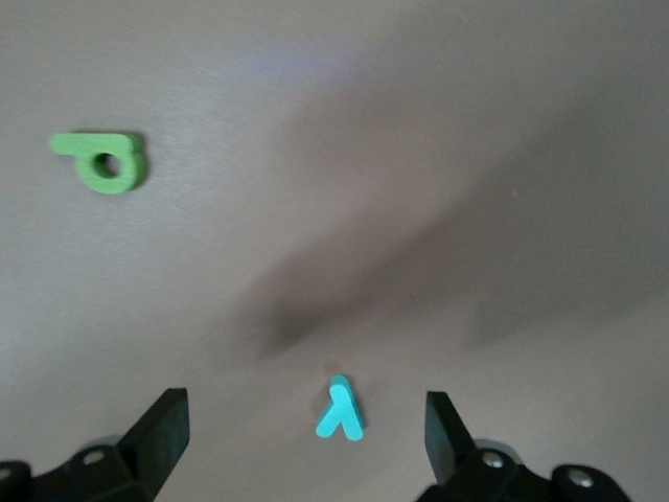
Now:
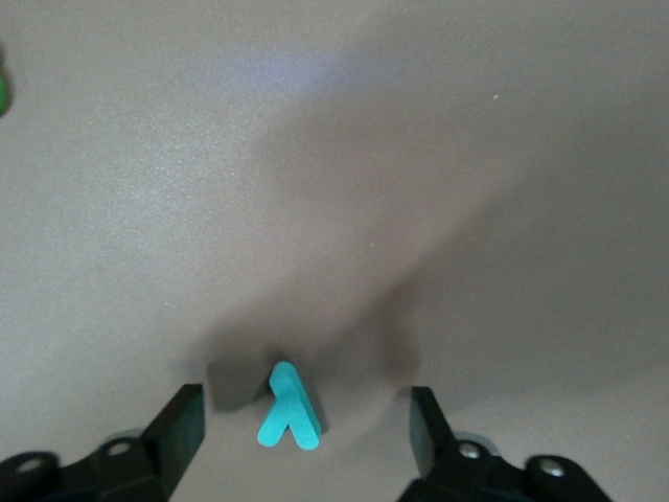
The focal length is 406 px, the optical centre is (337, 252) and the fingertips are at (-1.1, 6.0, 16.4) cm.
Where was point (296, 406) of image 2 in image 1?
[347, 408]
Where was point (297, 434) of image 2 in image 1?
[346, 428]
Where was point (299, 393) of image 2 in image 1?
[350, 399]
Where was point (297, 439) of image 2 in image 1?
[346, 432]
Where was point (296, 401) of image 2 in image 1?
[348, 404]
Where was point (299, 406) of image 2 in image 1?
[350, 408]
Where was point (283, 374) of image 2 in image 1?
[340, 386]
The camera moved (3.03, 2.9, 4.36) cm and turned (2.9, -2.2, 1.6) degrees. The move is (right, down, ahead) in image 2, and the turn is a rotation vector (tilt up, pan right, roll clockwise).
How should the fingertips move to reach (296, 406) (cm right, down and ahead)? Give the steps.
Match in image 1: (347, 408)
Lens distortion: small
With the camera's turn undone = (347, 408) rotated by (-2.9, 2.2, -1.6) degrees = (368, 432)
Disparity in x = 368 - 296 = 72 px
Pixels from centre = 368 - 337 = 31 px
Depth = (focal length * move right - pixels from centre * move ahead) / disparity = (406 * 3.03 - 31 * 4.36) / 72 = (1230.18 - 135.16) / 72 = 1095.02 / 72 = 15.2 cm
Right of the camera = (x - centre x) * depth / focal length = (296 - 337) * 15.2 / 406 = -1.5 cm
Down from the camera = (y - centre y) * depth / focal length = (406 - 252) * 15.2 / 406 = 5.8 cm
From the fingertips = (right, down, depth) - fingertips = (-1.5, 5.8, 15.2) - (-1.1, 6.0, 16.4) = (-0.4, -0.2, -1.2) cm
Between the fingers? yes
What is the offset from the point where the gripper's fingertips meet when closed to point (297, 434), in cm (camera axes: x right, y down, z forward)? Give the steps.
Match in image 1: (346, 428)
Lens distortion: small
With the camera's turn undone = (346, 428) rotated by (-2.9, 2.2, -1.6) degrees = (367, 453)
Disparity in x = 367 - 297 = 70 px
Pixels from centre = 367 - 337 = 30 px
Depth = (focal length * move right - pixels from centre * move ahead) / disparity = (406 * 3.03 - 30 * 4.36) / 70 = (1230.18 - 130.8) / 70 = 1099.38 / 70 = 15.7 cm
Right of the camera = (x - centre x) * depth / focal length = (297 - 337) * 15.7 / 406 = -1.5 cm
Down from the camera = (y - centre y) * depth / focal length = (434 - 252) * 15.7 / 406 = 7.0 cm
From the fingertips = (right, down, depth) - fingertips = (-1.5, 7.0, 15.7) - (-1.1, 6.0, 16.4) = (-0.4, 1.0, -0.7) cm
Between the fingers? maybe
